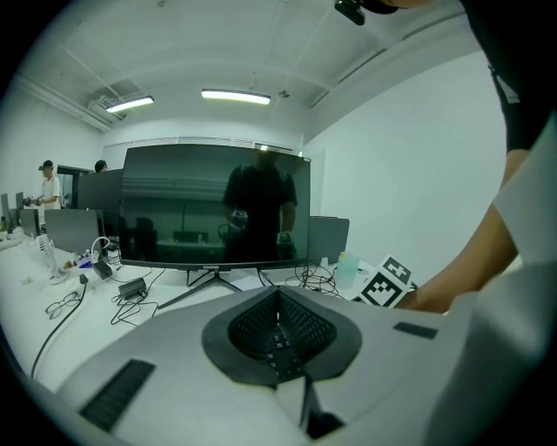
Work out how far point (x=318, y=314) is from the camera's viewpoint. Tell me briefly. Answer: Around 2.4 inches.
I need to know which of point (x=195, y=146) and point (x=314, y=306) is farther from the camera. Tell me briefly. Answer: That would be point (x=195, y=146).
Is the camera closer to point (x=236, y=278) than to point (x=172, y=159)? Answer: nope
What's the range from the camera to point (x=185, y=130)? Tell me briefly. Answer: Looks like 83.6 inches.
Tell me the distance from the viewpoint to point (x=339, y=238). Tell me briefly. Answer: I'd say 24.7 inches.
